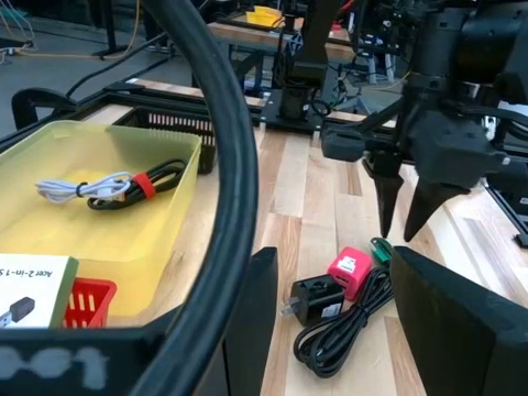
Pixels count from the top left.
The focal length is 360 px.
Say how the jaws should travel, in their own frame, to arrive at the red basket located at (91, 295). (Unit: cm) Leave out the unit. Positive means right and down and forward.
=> -16.2, 9.2, 11.4
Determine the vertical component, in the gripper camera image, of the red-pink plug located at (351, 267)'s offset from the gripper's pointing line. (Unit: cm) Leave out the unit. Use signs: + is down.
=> 12.3
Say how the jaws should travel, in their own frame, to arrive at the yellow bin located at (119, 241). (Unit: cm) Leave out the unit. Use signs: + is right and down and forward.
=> -20.7, 11.1, 23.9
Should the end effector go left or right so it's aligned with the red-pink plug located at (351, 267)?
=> right
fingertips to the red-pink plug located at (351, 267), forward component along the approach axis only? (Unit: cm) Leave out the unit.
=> 20.8
